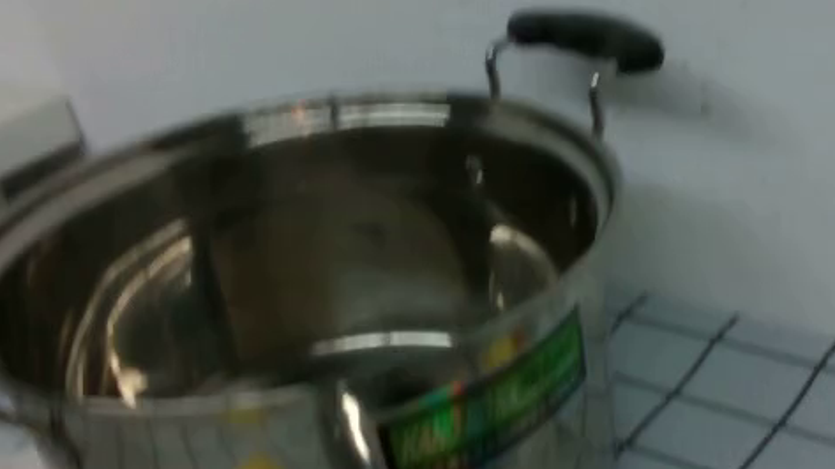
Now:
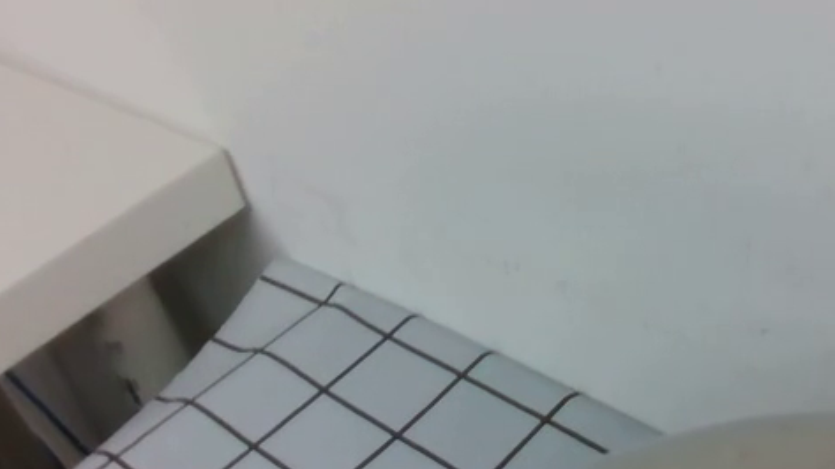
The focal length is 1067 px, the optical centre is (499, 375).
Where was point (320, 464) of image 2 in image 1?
hidden
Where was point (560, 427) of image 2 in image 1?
hidden
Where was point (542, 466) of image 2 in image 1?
hidden
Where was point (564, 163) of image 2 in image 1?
[277, 20]
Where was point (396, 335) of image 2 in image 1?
hidden
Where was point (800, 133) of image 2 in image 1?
out of view
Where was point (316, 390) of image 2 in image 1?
hidden
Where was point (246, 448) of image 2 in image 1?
hidden
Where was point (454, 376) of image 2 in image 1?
hidden
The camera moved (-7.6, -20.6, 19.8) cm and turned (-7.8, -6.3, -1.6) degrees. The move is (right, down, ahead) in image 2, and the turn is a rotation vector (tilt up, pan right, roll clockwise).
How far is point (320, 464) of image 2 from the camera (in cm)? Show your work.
Match in image 1: hidden, so can't triangulate
Estimated depth ≈ 46.1 cm
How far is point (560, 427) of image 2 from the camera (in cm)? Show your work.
Match in image 1: hidden, so can't triangulate
Estimated depth ≈ 45.3 cm
